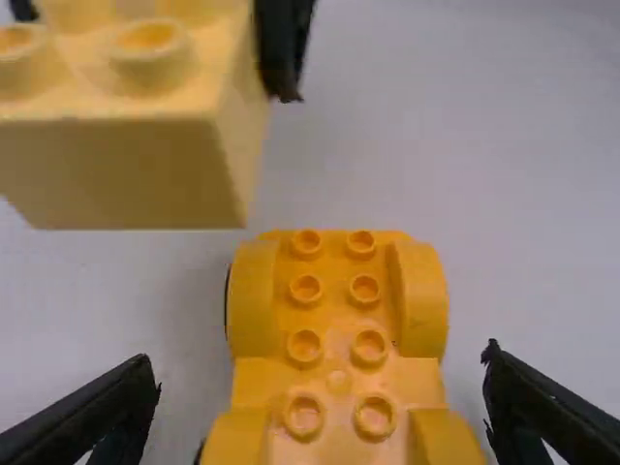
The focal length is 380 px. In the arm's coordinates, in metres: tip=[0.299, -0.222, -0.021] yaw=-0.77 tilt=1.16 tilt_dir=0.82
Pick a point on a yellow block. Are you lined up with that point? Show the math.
Yellow block: at (336, 328)
Spot straight below the gripper: (320, 373)
Error right in the picture ≈ 0.004 m
Error up in the picture ≈ 0.011 m
Picture right, in the arm's axes = (cos(yaw), sin(yaw)) = (cos(-0.77), sin(-0.77)) = (0.718, -0.696)
Picture up, in the arm's axes = (-sin(yaw), cos(yaw)) = (0.696, 0.718)
Move = error right · picture right + error up · picture up = 0.004 · (0.718, -0.696) + 0.011 · (0.696, 0.718) = (0.011, 0.005) m
Target = tip + move = (0.299, -0.222) + (0.011, 0.005) = (0.310, -0.217) m
Distance to move = √(0.011² + 0.005²) = 0.012 m
Lined up (within 0.02 m)? 0.012 < 0.02, so yes
